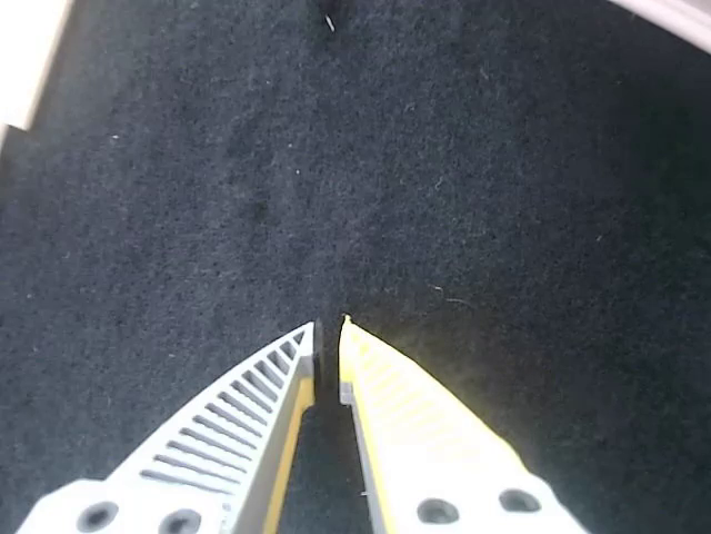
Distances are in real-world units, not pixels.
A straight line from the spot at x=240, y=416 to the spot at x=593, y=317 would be 9 centimetres long.
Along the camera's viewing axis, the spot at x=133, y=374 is 14 centimetres out.
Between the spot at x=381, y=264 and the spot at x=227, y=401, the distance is 6 centimetres.
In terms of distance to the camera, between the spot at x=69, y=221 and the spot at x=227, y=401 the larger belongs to the spot at x=69, y=221.
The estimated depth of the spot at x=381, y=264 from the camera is 14 centimetres.
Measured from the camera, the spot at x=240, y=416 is 10 centimetres away.
